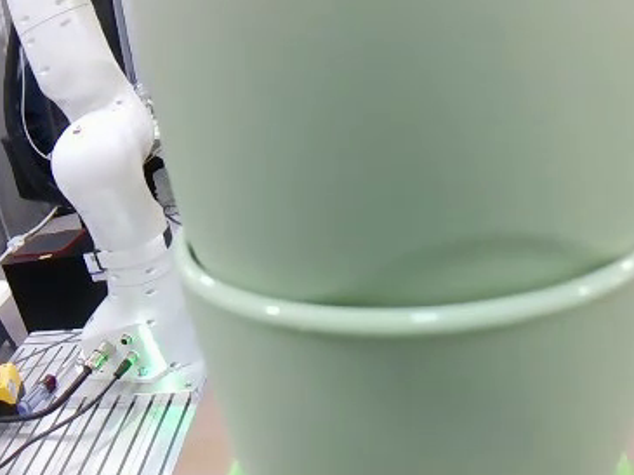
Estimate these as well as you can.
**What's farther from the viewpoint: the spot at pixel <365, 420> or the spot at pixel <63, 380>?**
Probably the spot at pixel <63, 380>.

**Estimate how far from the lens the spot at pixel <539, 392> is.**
Roughly 0.069 meters from the viewpoint.

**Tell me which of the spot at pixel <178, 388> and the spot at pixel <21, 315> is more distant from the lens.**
The spot at pixel <21, 315> lies farther out.

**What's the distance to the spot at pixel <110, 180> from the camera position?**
0.784 meters.

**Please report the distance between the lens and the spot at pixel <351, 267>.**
Close to 0.065 meters.

